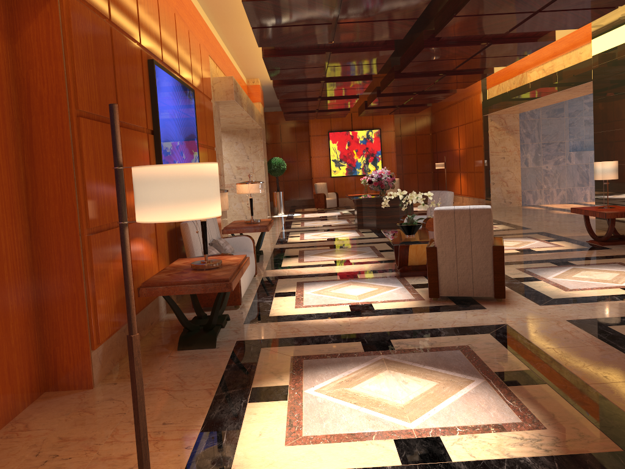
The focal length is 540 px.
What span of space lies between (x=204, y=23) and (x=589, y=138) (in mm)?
12553

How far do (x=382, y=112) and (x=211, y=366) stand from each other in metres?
15.7

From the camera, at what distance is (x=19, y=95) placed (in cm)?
353

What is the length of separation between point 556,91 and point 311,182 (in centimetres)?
1263

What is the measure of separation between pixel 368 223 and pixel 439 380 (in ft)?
29.4

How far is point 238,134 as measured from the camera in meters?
15.8

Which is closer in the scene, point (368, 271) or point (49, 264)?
point (49, 264)

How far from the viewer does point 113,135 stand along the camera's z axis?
189 centimetres

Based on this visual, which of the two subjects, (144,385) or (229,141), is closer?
(144,385)

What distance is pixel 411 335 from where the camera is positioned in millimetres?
4429

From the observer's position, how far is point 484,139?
16.2 metres

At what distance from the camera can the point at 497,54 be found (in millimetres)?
9653

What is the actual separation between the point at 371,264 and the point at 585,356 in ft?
13.8

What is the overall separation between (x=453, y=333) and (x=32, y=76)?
11.9 ft

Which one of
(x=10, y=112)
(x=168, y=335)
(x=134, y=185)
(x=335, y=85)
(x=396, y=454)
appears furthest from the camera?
(x=335, y=85)

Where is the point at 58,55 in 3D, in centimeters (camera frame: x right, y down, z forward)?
(-165, -102, 352)

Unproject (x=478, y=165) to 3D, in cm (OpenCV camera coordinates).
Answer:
(517, -149, 1688)

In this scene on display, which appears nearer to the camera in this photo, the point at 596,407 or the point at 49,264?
the point at 596,407

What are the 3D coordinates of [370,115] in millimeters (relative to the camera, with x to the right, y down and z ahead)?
(2080, -3486, 19297)

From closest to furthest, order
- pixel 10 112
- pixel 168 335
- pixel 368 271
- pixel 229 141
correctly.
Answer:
pixel 10 112 < pixel 168 335 < pixel 368 271 < pixel 229 141

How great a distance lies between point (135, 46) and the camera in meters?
4.95

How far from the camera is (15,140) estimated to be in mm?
3493

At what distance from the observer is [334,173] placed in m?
20.5
